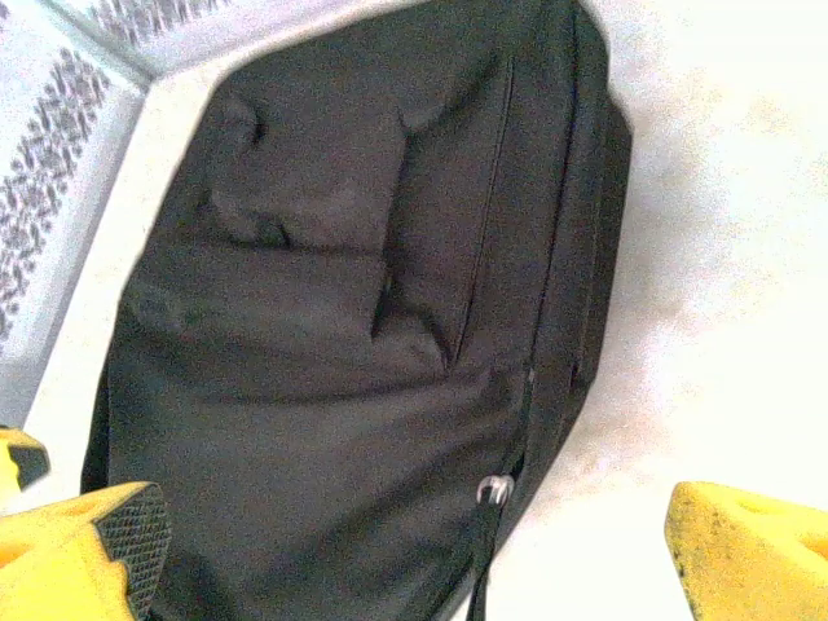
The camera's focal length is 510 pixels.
the black pull strap seen at x=496, y=490 distance along gripper axis (meters): 0.093
the black pull strap seen at x=496, y=490 left/right of gripper: right
